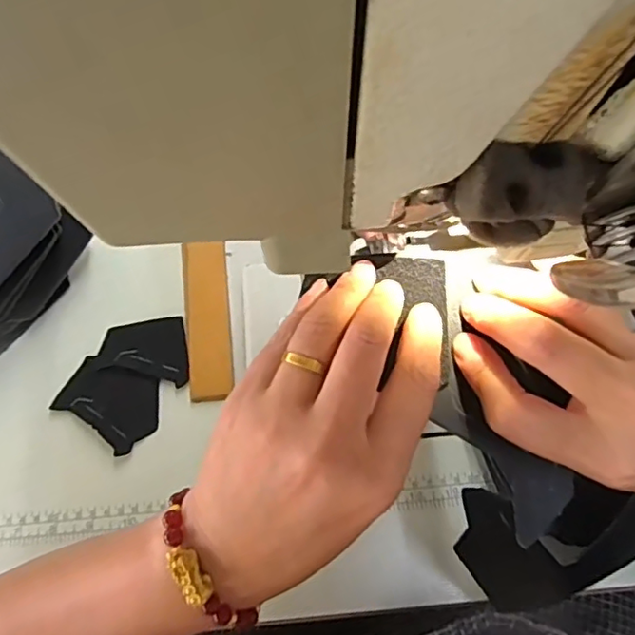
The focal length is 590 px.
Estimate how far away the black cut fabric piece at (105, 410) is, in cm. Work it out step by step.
Endpoints: (75, 371), (156, 430)
True span: about 7.5 cm
Apparent span = sqrt((156 - 75)^2 + (430 - 371)^2) = 100 px
Depth = focal length * true span / apparent span = 590 * 7.5 / 100 = 44.2 cm
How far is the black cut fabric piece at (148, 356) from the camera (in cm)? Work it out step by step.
Endpoints: (96, 356), (188, 356)
True span: about 7.0 cm
Apparent span = 188 - 96 = 92 px
Depth = focal length * true span / apparent span = 590 * 7.0 / 92 = 44.9 cm
